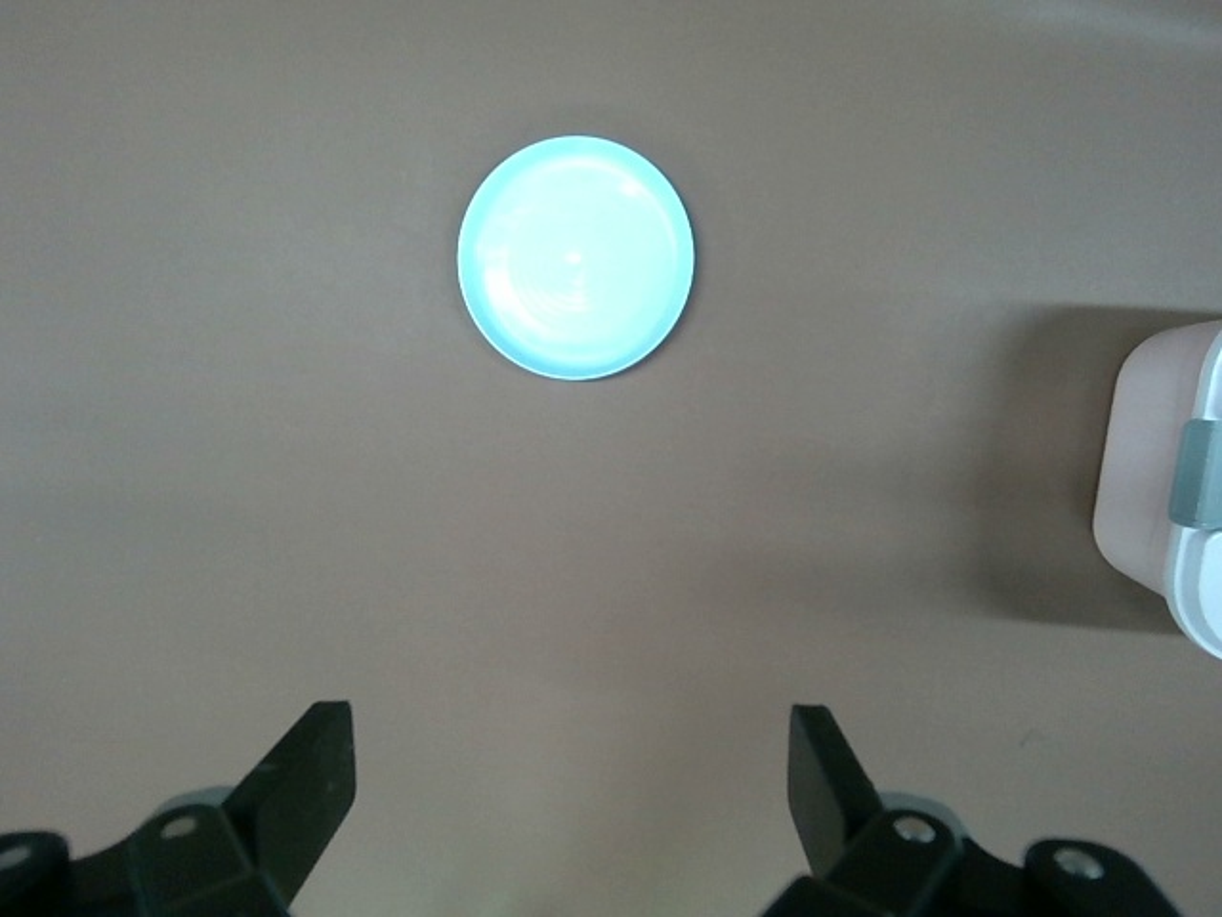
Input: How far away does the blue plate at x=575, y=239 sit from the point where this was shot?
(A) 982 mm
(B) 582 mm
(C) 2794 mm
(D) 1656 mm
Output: B
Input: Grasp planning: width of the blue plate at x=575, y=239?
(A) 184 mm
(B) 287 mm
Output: A
